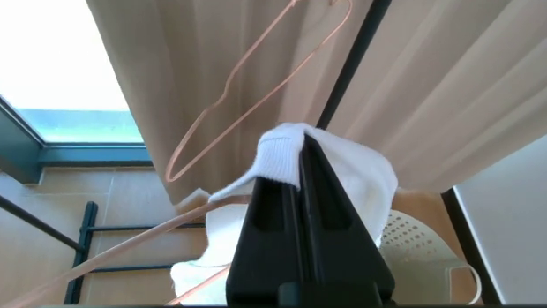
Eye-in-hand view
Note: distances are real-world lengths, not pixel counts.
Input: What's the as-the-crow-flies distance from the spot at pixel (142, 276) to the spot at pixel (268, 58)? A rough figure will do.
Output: Around 0.98 meters
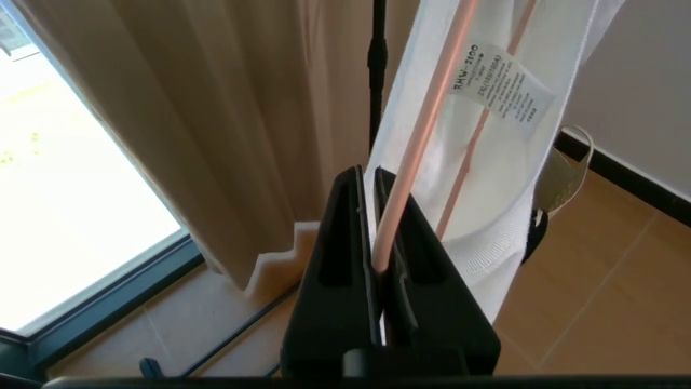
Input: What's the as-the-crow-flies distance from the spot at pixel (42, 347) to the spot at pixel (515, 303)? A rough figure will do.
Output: Around 1.48 meters
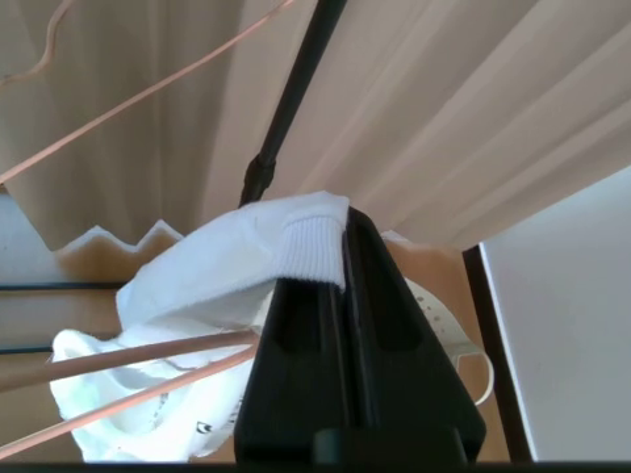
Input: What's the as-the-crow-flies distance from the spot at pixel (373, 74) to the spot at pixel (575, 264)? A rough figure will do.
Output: Around 0.91 meters
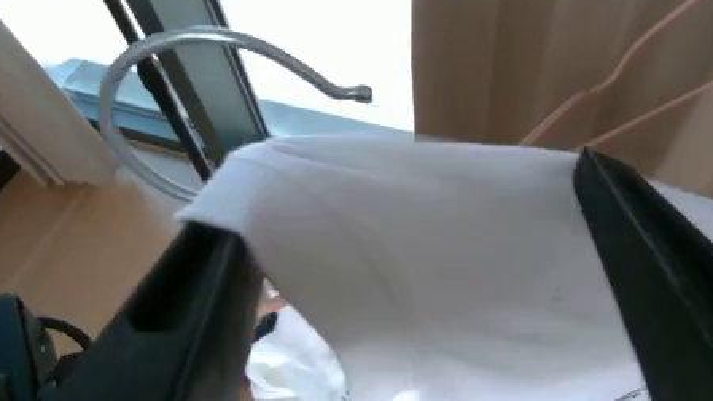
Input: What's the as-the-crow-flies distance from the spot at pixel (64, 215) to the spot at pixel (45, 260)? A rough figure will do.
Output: Around 0.15 meters
